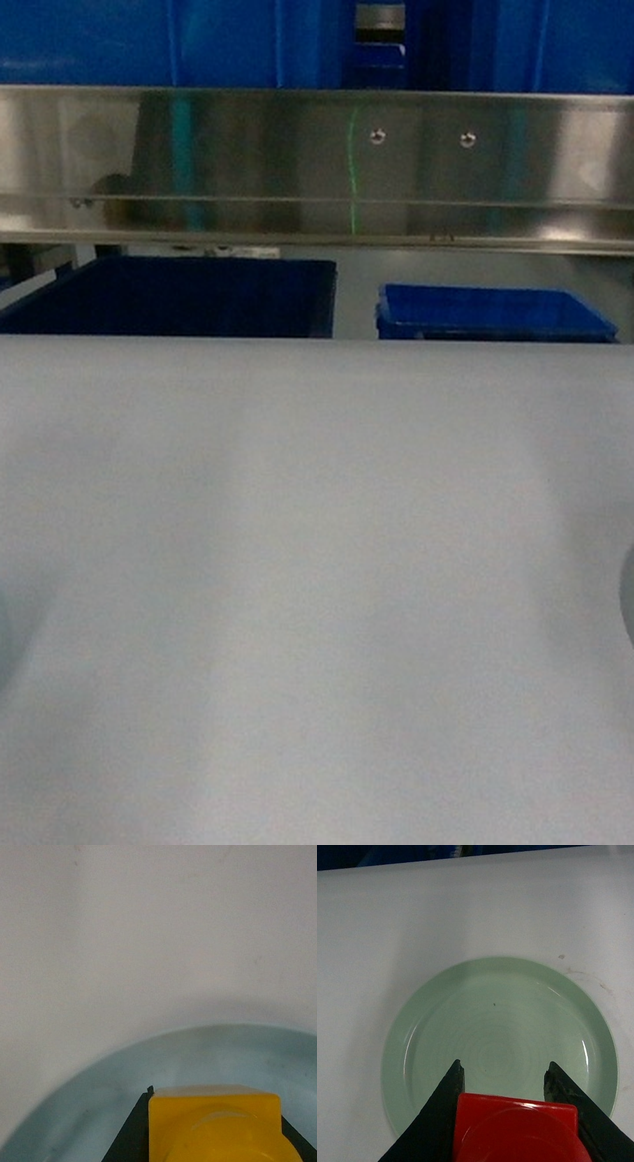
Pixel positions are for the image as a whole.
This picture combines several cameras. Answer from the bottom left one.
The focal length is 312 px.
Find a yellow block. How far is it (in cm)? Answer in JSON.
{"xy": [215, 1148], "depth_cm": 6.0}
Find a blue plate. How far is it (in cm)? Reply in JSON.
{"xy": [75, 1107], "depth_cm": 11.3}
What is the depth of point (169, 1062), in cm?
11.5
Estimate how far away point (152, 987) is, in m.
0.134
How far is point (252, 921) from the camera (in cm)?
14.2
